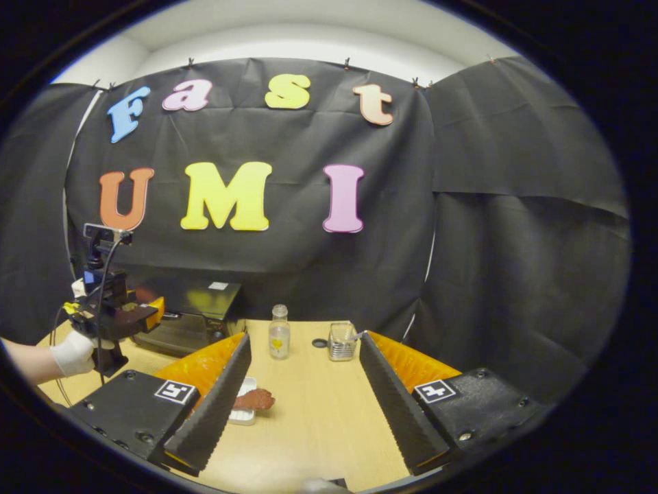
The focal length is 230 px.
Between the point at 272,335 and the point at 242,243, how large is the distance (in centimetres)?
42.6

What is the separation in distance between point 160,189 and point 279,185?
0.499 m

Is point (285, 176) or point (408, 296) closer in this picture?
point (285, 176)

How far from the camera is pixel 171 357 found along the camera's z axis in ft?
1.410

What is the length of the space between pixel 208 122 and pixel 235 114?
12.3 centimetres

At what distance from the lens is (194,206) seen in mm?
729

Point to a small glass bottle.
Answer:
[278, 342]

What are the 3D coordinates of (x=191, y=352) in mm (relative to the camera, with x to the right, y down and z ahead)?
(-361, 324, 441)

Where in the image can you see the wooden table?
(307, 425)

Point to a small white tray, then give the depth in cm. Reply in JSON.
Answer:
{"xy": [242, 414], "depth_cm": 29.7}

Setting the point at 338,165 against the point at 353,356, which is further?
the point at 338,165

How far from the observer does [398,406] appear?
0.227 ft

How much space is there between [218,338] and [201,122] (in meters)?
0.927

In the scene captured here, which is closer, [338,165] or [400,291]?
[338,165]

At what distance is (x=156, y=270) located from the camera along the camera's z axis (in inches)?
27.04

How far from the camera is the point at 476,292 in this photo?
677 millimetres

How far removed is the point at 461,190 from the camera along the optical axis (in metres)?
0.762

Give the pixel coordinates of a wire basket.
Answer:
[341, 342]

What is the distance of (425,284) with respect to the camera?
3.180 ft

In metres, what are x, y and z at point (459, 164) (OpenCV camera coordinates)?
(0.571, -0.397, 0.756)

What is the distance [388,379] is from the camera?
8.7 centimetres
